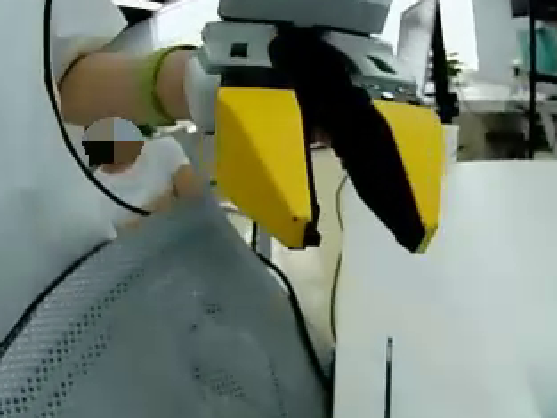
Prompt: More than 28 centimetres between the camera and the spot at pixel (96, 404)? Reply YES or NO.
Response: NO.

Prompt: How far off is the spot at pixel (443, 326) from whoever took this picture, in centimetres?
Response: Estimated at 25.8 centimetres.

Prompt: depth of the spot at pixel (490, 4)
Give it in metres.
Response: Roughly 3.321 metres from the viewpoint.

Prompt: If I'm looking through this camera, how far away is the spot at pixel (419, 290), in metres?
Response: Approximately 0.311 metres.

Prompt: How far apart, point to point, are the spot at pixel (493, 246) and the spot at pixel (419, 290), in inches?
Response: Somewhere around 4.6 inches.

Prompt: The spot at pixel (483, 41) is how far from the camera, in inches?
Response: About 137.4 inches from the camera.

